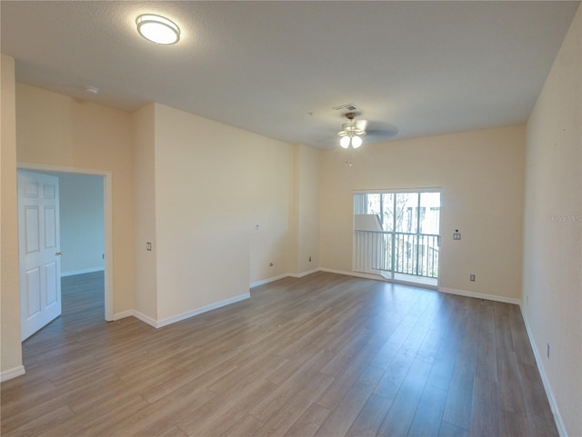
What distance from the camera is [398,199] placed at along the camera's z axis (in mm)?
5801

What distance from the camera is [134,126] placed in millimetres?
3889

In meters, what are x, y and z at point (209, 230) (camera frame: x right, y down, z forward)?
(-1.24, 0.18, 4.21)

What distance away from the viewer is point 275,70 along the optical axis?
2.70 m

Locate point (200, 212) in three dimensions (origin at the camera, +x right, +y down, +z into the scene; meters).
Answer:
(-1.34, -0.09, 4.08)

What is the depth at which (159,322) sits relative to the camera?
3605 mm

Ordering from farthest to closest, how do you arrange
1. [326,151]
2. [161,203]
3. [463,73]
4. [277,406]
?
[326,151] → [161,203] → [463,73] → [277,406]

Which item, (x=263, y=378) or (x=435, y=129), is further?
(x=435, y=129)

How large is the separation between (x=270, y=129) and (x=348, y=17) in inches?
119

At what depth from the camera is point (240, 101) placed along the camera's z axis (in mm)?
3494

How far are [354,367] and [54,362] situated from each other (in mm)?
2988

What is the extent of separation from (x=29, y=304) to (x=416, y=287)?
19.5ft

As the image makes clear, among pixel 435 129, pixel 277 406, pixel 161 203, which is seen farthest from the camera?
pixel 435 129

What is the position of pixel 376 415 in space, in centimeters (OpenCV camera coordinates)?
(65, 149, 209)

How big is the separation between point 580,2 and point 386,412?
308 centimetres

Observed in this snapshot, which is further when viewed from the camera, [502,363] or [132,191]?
[132,191]

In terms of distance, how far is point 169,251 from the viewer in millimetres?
3713

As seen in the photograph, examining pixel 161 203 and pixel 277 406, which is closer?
pixel 277 406

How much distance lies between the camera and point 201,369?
268cm

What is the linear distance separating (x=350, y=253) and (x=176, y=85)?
4817mm

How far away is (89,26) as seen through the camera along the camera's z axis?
2.04 m

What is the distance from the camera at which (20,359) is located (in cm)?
256

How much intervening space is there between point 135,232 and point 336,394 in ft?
10.8
